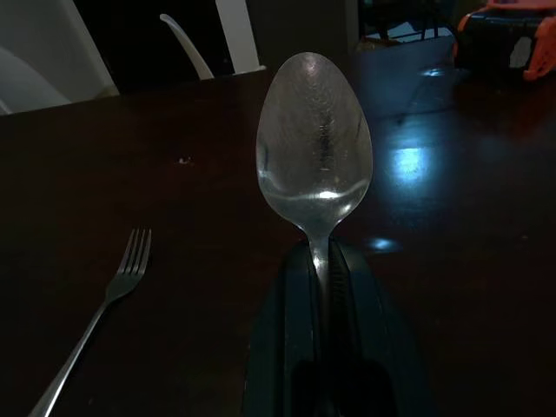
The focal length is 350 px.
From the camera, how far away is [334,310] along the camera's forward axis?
80mm

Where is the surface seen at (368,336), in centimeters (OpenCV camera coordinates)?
(1.8, 2.6, 7.0)

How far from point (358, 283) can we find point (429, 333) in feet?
0.351

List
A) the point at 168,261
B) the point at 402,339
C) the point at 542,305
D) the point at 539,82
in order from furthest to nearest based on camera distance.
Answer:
1. the point at 539,82
2. the point at 168,261
3. the point at 542,305
4. the point at 402,339

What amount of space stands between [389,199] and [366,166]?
13.0 centimetres

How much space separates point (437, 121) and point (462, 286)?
185mm

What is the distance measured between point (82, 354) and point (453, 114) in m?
0.336

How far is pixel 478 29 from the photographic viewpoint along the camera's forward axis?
339mm

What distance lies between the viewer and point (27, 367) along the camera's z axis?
0.194m

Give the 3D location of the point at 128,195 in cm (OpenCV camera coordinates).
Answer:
(-13.5, -1.0, 32.2)

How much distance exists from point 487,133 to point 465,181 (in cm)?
7.1

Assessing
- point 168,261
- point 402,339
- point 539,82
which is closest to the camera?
point 402,339

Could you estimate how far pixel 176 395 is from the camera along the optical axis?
0.544 ft

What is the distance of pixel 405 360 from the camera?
0.067m

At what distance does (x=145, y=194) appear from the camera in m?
0.317

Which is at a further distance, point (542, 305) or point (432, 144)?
point (432, 144)

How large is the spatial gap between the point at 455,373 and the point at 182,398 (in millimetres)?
122

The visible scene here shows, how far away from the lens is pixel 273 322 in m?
0.074

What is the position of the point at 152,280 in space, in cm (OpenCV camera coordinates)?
(-8.0, 4.8, 22.8)

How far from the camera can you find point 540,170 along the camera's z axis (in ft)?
0.780

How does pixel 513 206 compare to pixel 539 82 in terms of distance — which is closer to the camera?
pixel 513 206

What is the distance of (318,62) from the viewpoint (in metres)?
0.122

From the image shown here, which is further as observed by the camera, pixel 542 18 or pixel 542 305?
pixel 542 18
